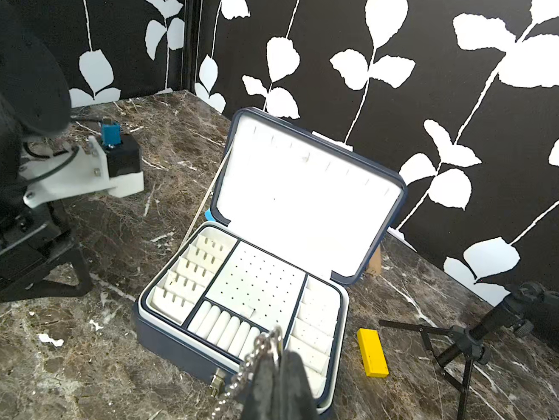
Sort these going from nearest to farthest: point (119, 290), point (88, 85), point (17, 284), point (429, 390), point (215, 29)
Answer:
point (17, 284), point (119, 290), point (429, 390), point (88, 85), point (215, 29)

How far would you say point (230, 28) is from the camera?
0.72m

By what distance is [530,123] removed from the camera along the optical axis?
0.45 m

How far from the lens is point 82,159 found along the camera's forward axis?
0.23 meters

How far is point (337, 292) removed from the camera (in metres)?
0.40

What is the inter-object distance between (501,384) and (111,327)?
1.873 feet

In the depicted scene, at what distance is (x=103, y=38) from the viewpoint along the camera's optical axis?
2.127ft

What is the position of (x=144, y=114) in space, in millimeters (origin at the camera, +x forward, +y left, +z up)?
(707, 342, 225)

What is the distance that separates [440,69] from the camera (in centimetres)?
49.2

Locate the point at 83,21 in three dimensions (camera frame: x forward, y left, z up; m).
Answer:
(0.599, 0.427, 0.381)

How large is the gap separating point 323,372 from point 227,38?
751 mm

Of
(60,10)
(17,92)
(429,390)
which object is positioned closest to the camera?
(17,92)

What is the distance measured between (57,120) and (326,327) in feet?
1.06

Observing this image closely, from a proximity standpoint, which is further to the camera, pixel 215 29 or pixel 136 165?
pixel 215 29

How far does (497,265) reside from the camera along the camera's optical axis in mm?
558

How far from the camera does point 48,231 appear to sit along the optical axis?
0.21 m

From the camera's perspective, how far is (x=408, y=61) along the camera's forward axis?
51.6 cm

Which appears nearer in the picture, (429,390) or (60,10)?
(429,390)

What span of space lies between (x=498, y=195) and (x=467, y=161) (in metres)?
0.08

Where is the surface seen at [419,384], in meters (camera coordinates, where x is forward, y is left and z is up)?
(0.417, -0.200, -0.231)

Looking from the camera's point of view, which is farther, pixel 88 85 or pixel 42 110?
pixel 88 85

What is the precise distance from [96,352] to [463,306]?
23.40 inches

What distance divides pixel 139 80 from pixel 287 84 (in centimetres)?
41.8
